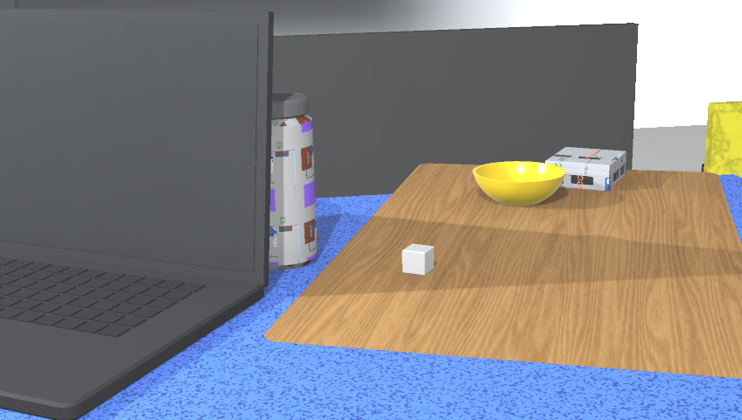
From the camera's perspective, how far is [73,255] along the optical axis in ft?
2.82

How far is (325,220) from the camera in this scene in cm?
100.3

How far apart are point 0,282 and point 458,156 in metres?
0.77

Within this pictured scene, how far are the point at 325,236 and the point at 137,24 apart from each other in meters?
0.27

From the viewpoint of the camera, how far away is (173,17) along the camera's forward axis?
31.16 inches

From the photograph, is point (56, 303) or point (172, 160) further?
point (172, 160)

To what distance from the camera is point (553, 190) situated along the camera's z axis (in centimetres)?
102.5

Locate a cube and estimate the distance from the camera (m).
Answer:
[417, 259], 0.830 m

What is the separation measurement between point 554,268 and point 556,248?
0.186 feet

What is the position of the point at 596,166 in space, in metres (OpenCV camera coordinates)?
(0.243, -0.047, 1.083)

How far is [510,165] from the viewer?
1092mm

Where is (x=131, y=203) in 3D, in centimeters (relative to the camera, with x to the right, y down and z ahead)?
(-19.7, -0.5, 82.8)

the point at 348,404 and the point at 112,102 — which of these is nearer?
the point at 348,404

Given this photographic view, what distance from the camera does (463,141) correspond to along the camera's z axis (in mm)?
1430

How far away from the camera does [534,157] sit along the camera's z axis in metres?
1.45

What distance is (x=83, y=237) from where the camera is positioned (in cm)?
85.2

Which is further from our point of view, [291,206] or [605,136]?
[605,136]

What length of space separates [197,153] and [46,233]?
0.564 ft
